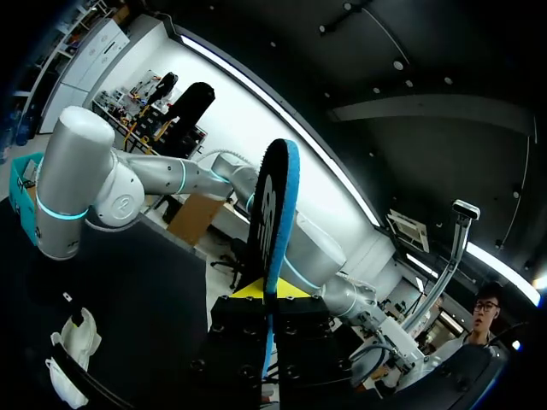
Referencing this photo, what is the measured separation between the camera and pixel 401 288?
15.839 ft

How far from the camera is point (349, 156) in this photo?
10.805 feet

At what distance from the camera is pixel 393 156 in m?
2.754

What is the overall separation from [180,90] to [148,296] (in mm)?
3311

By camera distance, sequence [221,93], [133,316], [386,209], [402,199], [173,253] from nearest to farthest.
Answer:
[133,316] < [173,253] < [221,93] < [402,199] < [386,209]

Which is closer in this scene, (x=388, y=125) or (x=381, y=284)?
(x=388, y=125)

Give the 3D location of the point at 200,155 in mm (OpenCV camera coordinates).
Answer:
(-1230, -942, 2849)

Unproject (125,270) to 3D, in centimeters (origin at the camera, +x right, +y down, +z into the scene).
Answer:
(-54.3, 22.5, 47.6)

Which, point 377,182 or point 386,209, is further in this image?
point 386,209

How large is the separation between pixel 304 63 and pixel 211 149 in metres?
2.228

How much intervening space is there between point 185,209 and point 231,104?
1.990 metres

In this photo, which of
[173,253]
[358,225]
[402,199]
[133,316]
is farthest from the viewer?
[358,225]

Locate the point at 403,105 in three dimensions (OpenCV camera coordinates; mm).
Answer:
(1375, -1084, 1263)

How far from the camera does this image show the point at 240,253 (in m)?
2.377

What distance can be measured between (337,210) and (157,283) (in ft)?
13.231

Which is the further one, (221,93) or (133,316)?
(221,93)

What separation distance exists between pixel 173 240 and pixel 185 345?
0.629 meters

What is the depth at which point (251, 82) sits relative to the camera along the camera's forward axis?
2344 millimetres

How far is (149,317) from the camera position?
0.410 metres

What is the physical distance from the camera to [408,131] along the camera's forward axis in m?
1.917

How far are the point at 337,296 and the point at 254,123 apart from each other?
3.177 metres

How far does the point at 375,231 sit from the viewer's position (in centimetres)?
454.7

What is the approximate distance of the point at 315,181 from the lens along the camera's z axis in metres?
3.689
